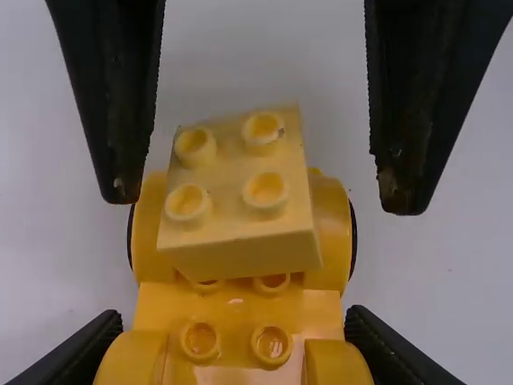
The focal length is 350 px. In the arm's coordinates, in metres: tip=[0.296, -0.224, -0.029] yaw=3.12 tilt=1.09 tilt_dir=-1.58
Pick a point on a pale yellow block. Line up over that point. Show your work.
Pale yellow block: at (239, 187)
Where the gripper would land: (234, 327)
Gap right in the image: about 0.002 m
Gap up in the image: about 0.020 m
Image right, in the arm's axes = (cos(yaw), sin(yaw)) = (cos(3.12), sin(3.12)) = (-1.000, 0.022)
Image up, in the arm's axes = (-sin(yaw), cos(yaw)) = (-0.022, -1.000)
Move = gap right * image right + gap up * image up = 0.002 * (-1.000, 0.022) + 0.020 * (-0.022, -1.000) = (-0.002, -0.020) m
Target = tip + move = (0.296, -0.224) + (-0.002, -0.020) = (0.294, -0.244) m
Length of the move = sqrt((-0.002)^2 + (-0.020)^2) = 0.02010 m
Already lined up (within 0.02 m)? 0.02010 >= 0.02, so no
